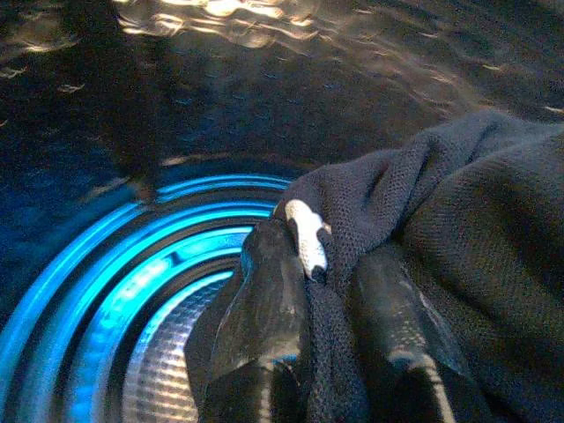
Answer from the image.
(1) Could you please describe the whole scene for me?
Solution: A gripper with dark fingers is holding a piece of dark knitted fabric that has a small white patch on it. Behind it is a shiny, curved metal interior with bluish concentric rings, which looks like the inside of a washing machine or dryer.
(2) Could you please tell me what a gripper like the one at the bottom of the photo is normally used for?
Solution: It is normally used for grasping and holding objects so they can be moved.
(3) What's the z-distance of point (329, 239) from the camera, in millimetres?
Solution: 80 mm
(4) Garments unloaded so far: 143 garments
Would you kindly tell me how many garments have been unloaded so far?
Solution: 143 garments
(5) Now find how far the drum at (132, 292) is from the dark cloth at (458, 228). (Unit: millimetres)
Solution: 512 mm
